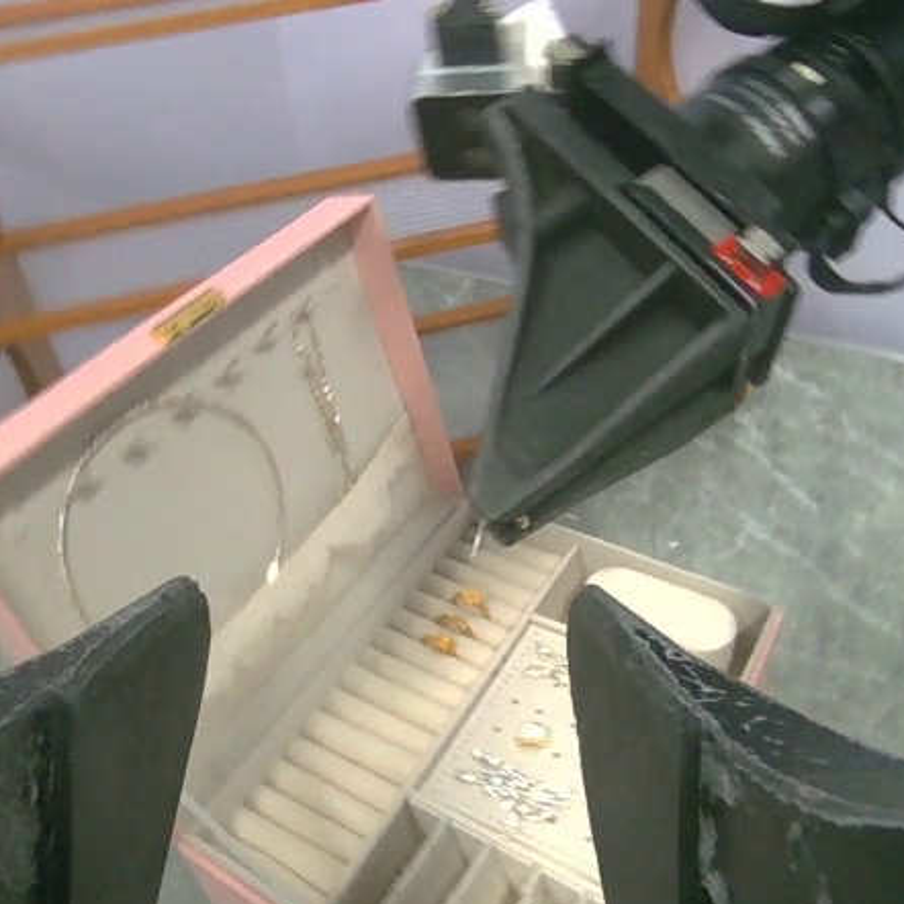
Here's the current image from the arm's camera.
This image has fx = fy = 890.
Input: Against the box @ (234, 459), is the padded oval cushion @ (686, 614) positioned right or left in this shot?
Output: Right.
Input: which way does the box @ (234, 459) move in the image to get to the padded oval cushion @ (686, 614), up or down?
Output: Down.
